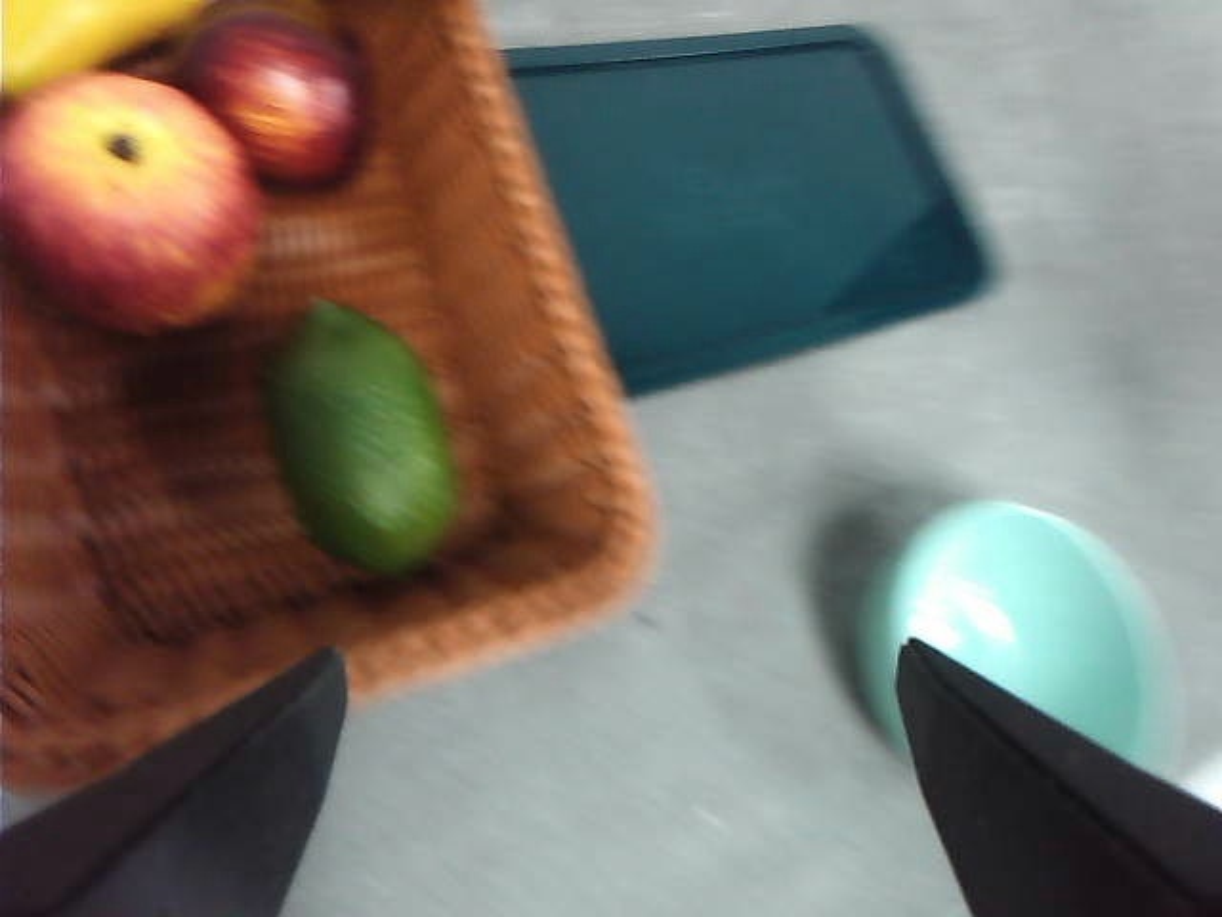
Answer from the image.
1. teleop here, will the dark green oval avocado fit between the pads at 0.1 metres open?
yes
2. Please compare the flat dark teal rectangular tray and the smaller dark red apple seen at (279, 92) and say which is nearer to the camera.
the smaller dark red apple
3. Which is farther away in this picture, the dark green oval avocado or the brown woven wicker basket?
the brown woven wicker basket
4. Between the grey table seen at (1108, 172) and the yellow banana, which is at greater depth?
the grey table
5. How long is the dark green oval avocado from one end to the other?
roughly 0.09 metres
